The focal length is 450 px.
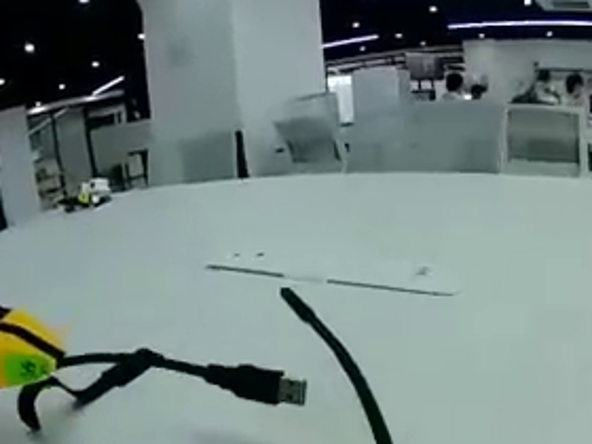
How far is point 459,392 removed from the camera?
0.213 metres

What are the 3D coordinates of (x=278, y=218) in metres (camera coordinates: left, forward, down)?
(0.028, 0.680, -0.005)

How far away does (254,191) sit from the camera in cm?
97.6

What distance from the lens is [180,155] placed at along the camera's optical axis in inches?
126.67

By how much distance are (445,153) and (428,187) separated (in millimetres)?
283

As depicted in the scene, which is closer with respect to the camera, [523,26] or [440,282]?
[440,282]

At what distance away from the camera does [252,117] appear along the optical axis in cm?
292.4

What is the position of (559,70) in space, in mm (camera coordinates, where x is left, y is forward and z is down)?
(-3314, 4911, -2177)

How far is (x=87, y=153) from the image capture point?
6.501 metres

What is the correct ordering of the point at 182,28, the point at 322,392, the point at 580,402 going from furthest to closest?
the point at 182,28 → the point at 322,392 → the point at 580,402

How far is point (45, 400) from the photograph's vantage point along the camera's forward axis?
0.906 feet

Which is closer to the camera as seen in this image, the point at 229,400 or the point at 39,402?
the point at 229,400

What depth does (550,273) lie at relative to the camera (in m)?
0.337

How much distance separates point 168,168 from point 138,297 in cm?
303.4

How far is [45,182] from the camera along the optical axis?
241.83 inches

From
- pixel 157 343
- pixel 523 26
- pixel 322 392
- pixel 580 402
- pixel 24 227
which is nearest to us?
pixel 580 402

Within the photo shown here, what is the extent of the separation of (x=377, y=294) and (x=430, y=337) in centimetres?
8.3

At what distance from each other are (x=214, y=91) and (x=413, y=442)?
2989mm

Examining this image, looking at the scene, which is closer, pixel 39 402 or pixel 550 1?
pixel 39 402

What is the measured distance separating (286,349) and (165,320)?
0.142m

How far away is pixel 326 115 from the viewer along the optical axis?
265.6cm

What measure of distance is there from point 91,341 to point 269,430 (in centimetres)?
23.0

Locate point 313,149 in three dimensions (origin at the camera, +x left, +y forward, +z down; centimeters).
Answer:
(-10.1, 274.3, -45.4)
